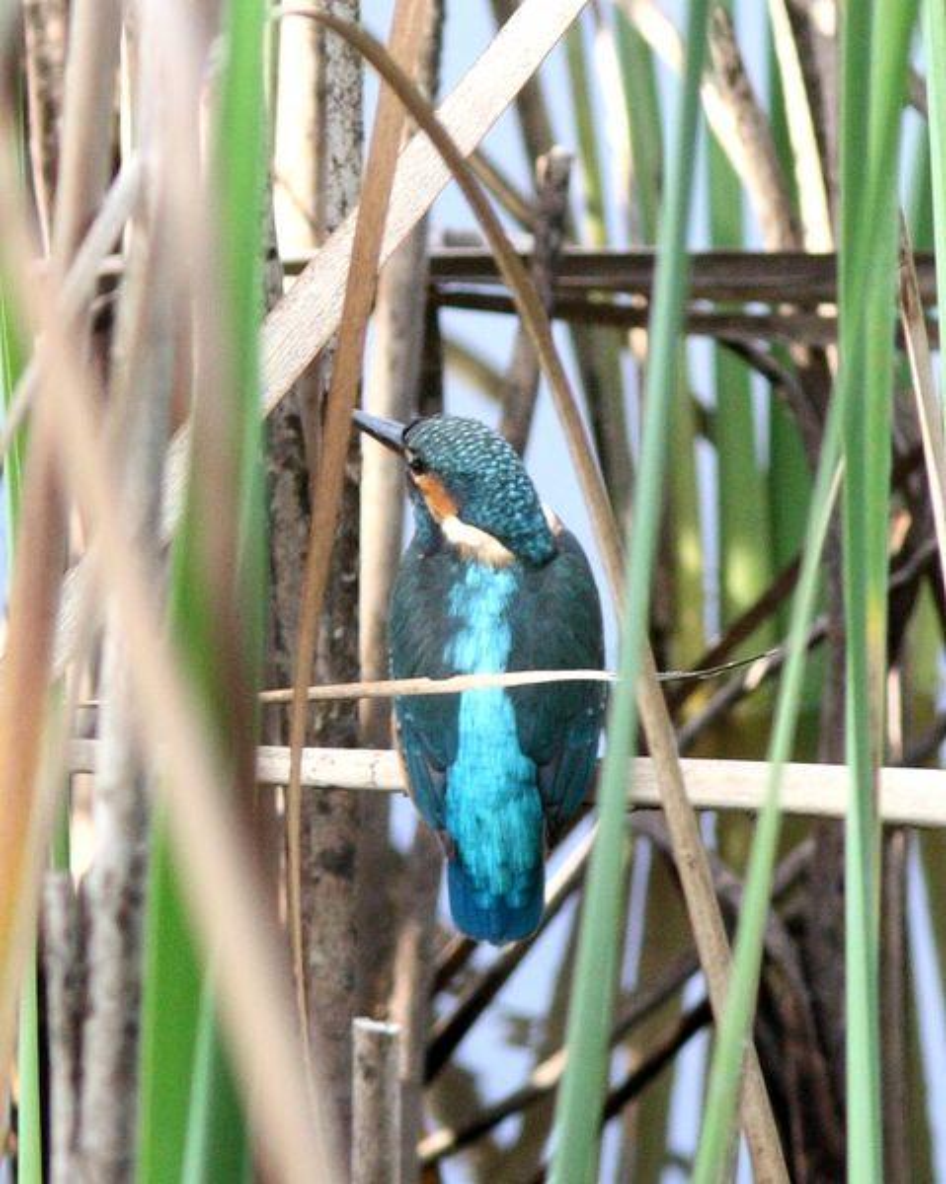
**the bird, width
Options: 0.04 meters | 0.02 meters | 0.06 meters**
0.06 meters

